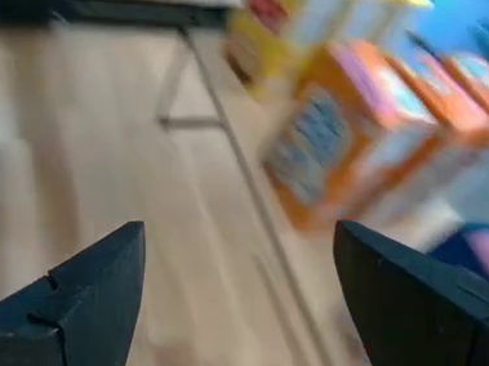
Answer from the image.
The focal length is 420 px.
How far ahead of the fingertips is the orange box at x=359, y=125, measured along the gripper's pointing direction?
14.4 cm

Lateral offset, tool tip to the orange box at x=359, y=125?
8.0 cm to the right

